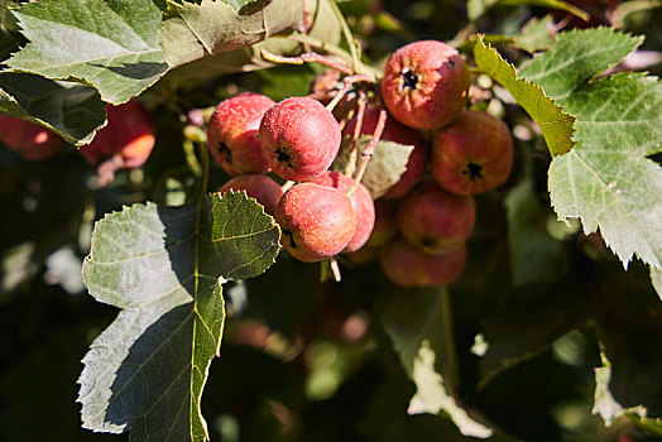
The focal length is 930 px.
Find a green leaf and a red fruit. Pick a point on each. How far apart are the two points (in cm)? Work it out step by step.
Green leaf: pixel (426, 355), depth ≈ 23.6 cm
Red fruit: pixel (398, 138), depth ≈ 20.0 cm
Gap in the image plane ≈ 5.3 cm
Depth gap = 23.6 - 20.0 = 3.6 cm
Distance = √(gap in the image plane² + depth gap²) = √(5.3² + 3.6²) = 6.4 cm
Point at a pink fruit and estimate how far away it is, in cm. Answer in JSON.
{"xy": [426, 83], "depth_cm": 19.0}
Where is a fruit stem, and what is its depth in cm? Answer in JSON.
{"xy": [306, 59], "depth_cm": 18.7}
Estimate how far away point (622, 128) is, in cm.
19.7
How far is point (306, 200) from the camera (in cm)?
17.8
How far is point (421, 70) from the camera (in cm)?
19.0
